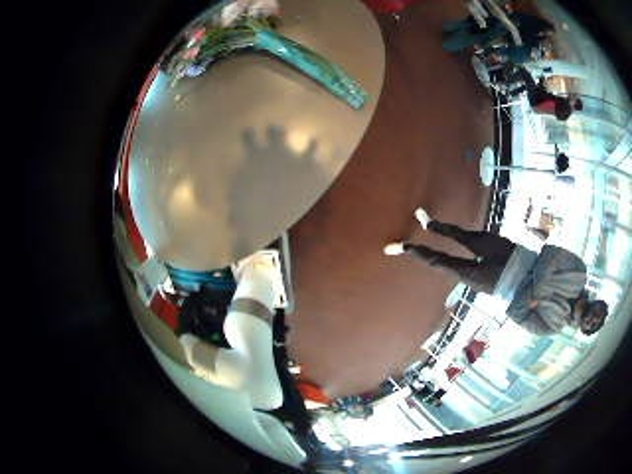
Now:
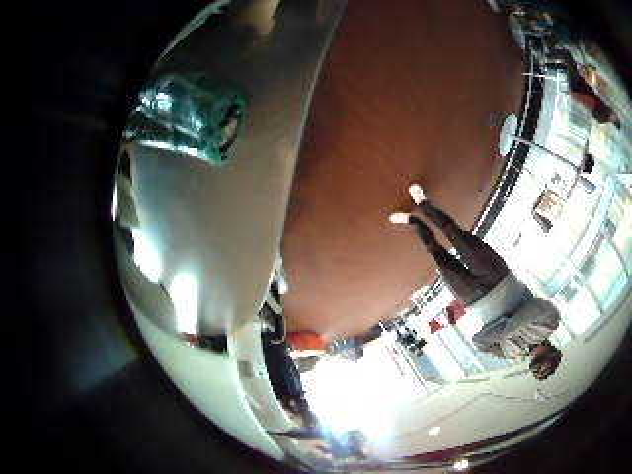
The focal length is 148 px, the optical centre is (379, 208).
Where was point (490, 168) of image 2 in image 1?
[478, 200]
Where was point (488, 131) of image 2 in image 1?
[469, 165]
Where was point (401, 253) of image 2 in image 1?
[408, 289]
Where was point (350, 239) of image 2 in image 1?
[357, 269]
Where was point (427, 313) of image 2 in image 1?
[443, 360]
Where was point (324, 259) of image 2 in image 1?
[331, 290]
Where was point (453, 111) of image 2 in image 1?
[434, 152]
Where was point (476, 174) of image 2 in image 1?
[466, 205]
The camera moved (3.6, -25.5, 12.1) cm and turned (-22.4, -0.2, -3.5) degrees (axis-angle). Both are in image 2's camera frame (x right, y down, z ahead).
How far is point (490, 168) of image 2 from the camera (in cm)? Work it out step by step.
Same point in image 1: (478, 200)
Lens distortion: too large to triangulate
Depth by eye ≈ 166.4 cm
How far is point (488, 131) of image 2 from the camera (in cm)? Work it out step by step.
Same point in image 1: (469, 165)
Lens distortion: too large to triangulate
Depth by eye ≈ 124.5 cm
